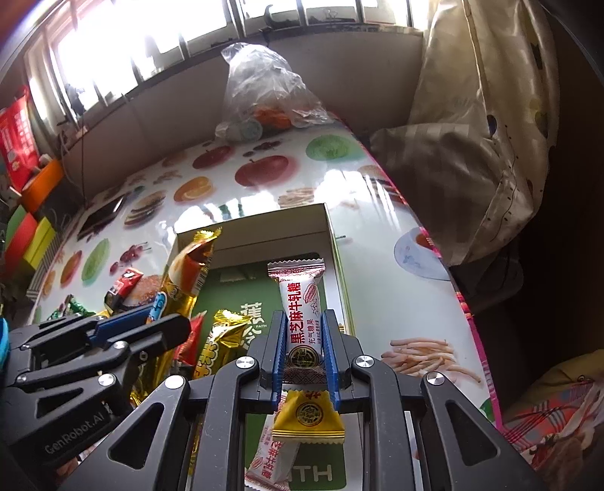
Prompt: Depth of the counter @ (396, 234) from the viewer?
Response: about 203 millimeters

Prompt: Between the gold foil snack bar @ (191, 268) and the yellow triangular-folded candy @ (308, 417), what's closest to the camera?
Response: the yellow triangular-folded candy

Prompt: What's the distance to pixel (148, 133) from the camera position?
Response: about 450 millimeters

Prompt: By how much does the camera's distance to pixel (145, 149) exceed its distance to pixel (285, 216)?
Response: about 272 millimeters

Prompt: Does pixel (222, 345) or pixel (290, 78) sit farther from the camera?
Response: pixel (290, 78)

